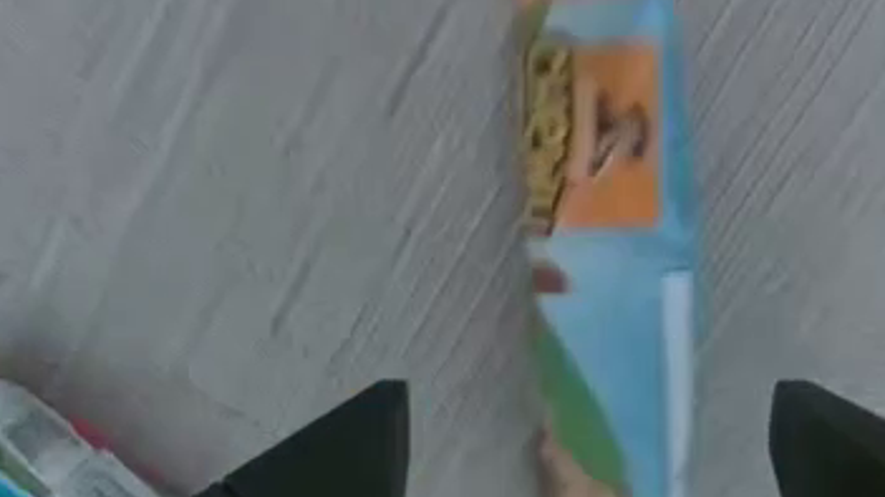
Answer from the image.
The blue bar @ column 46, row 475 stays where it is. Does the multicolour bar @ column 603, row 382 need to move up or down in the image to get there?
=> down
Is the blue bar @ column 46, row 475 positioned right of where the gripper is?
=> no
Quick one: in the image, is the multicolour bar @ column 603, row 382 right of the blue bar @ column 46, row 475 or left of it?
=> right
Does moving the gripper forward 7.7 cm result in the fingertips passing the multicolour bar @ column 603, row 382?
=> yes
